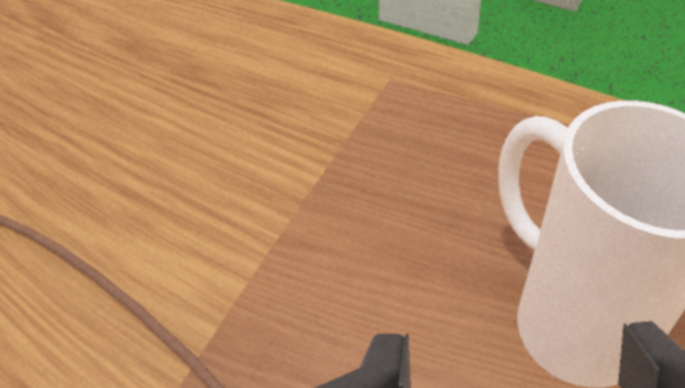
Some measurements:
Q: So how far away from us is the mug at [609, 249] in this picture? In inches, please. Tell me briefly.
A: Seen from the camera, the mug at [609, 249] lies at a depth of 7.2 in.
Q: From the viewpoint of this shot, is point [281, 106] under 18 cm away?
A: no
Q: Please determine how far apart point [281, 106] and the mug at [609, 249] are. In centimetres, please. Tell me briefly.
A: The segment joining point [281, 106] and the mug at [609, 249] has a length of 26.8 cm.
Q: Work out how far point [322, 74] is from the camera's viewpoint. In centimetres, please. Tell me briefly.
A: Point [322, 74] is at a depth of 42.8 cm.
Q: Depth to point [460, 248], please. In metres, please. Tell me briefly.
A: Point [460, 248] is at a depth of 0.308 m.
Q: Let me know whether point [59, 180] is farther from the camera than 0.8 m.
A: no
